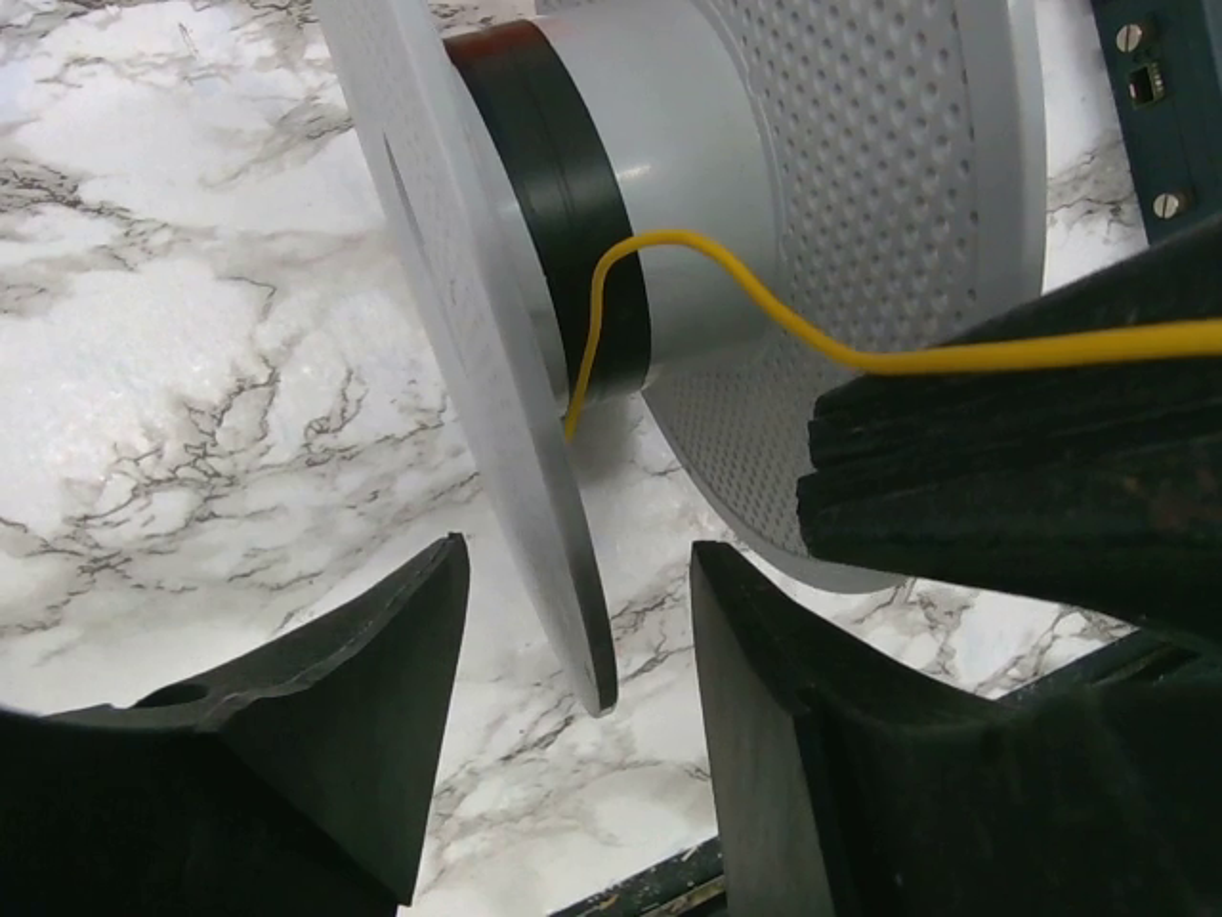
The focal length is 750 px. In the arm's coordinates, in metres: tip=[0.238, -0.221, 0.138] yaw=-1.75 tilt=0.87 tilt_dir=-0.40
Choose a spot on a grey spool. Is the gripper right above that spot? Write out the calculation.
Grey spool: at (669, 134)
Where the gripper would land: (509, 509)
Offset right in the image ~ 0.011 m
Offset up in the image ~ 0.078 m
Image right, in the arm's axes = (cos(yaw), sin(yaw)) = (cos(-1.75), sin(-1.75)) = (-0.178, -0.984)
Image up, in the arm's axes = (-sin(yaw), cos(yaw)) = (0.984, -0.178)
Move = offset right * image right + offset up * image up = 0.011 * (-0.178, -0.984) + 0.078 * (0.984, -0.178) = (0.075, -0.025) m
New position = tip + move = (0.238, -0.221) + (0.075, -0.025) = (0.313, -0.246) m
Distance to move = sqrt(0.075**2 + (-0.025)**2) = 0.079 m
Lined up (within 0.02 m)? 0.079 >= 0.02, so no
